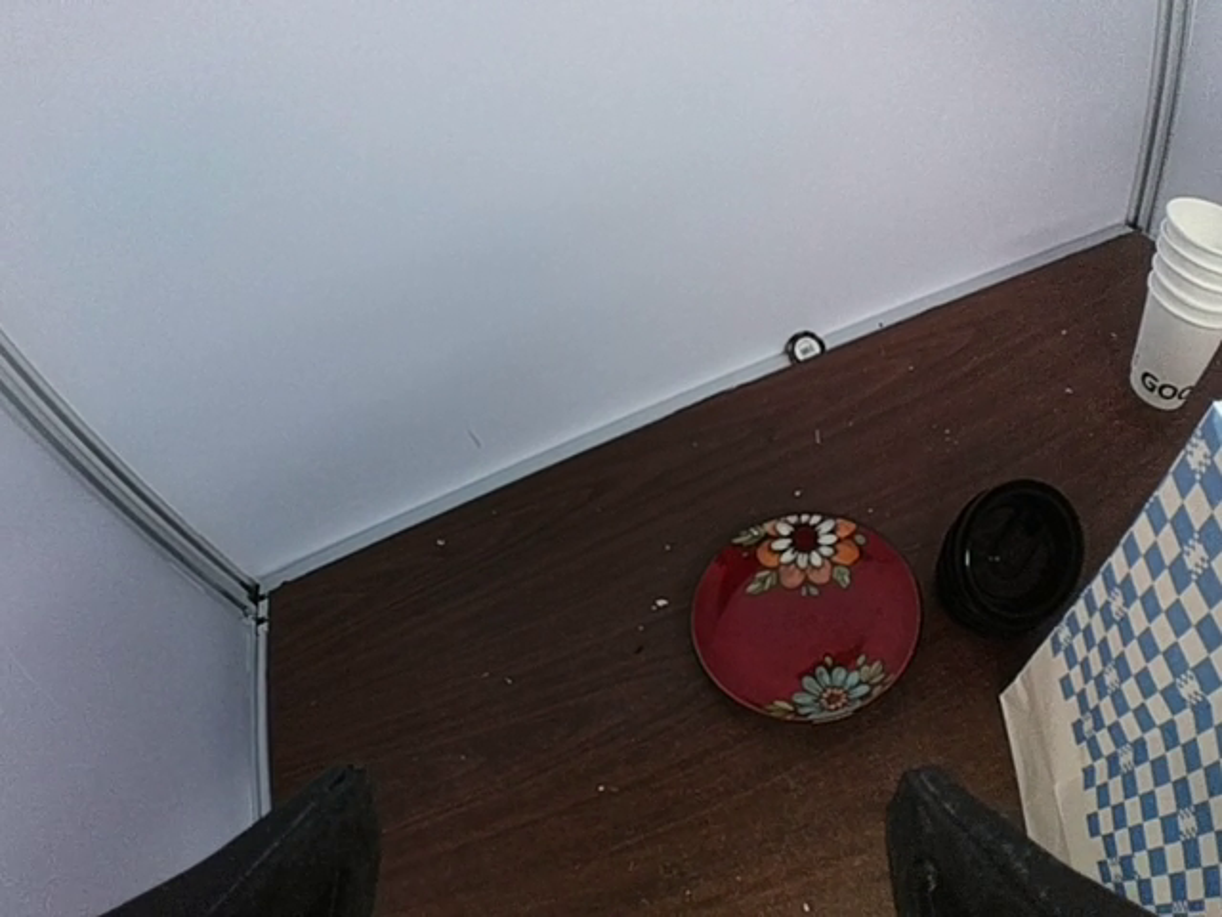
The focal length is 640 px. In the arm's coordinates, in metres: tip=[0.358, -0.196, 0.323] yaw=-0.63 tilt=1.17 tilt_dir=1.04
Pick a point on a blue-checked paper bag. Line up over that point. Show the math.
Blue-checked paper bag: pixel (1114, 711)
Where the gripper would land: (752, 909)
Error right in the image ~ 0.170 m
Error up in the image ~ 0.044 m
Image right, in the arm's axes = (cos(yaw), sin(yaw)) = (cos(-0.63), sin(-0.63)) = (0.808, -0.589)
Image up, in the arm's axes = (-sin(yaw), cos(yaw)) = (0.589, 0.808)
Move = error right * image right + error up * image up = 0.170 * (0.808, -0.589) + 0.044 * (0.589, 0.808) = (0.163, -0.065) m
New position = tip + move = (0.358, -0.196) + (0.163, -0.065) = (0.521, -0.261) m
Distance to move = sqrt(0.163**2 + (-0.065)**2) = 0.175 m
Lined up before the move (within 0.02 m)? 0.175 >= 0.02, so no
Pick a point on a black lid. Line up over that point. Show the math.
Black lid: pixel (1012, 549)
Where the gripper would land: (752, 909)
Error right in the image ~ 0.187 m
Error up in the image ~ 0.182 m
Image right, in the arm's axes = (cos(yaw), sin(yaw)) = (cos(-0.63), sin(-0.63)) = (0.808, -0.589)
Image up, in the arm's axes = (-sin(yaw), cos(yaw)) = (0.589, 0.808)
Move = error right * image right + error up * image up = 0.187 * (0.808, -0.589) + 0.182 * (0.589, 0.808) = (0.258, 0.037) m
New position = tip + move = (0.358, -0.196) + (0.258, 0.037) = (0.616, -0.159) m
Distance to move = sqrt(0.258**2 + 0.037**2) = 0.261 m
Lined up before the move (within 0.02 m)? 0.261 >= 0.02, so no
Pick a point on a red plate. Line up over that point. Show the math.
Red plate: pixel (808, 606)
Where the gripper would land: (752, 909)
Error right in the image ~ 0.054 m
Error up in the image ~ 0.198 m
Image right, in the arm's axes = (cos(yaw), sin(yaw)) = (cos(-0.63), sin(-0.63)) = (0.808, -0.589)
Image up, in the arm's axes = (-sin(yaw), cos(yaw)) = (0.589, 0.808)
Move = error right * image right + error up * image up = 0.054 * (0.808, -0.589) + 0.198 * (0.589, 0.808) = (0.160, 0.128) m
New position = tip + move = (0.358, -0.196) + (0.160, 0.128) = (0.518, -0.068) m
Distance to move = sqrt(0.160**2 + 0.128**2) = 0.205 m
Lined up before the move (within 0.02 m)? 0.205 >= 0.02, so no
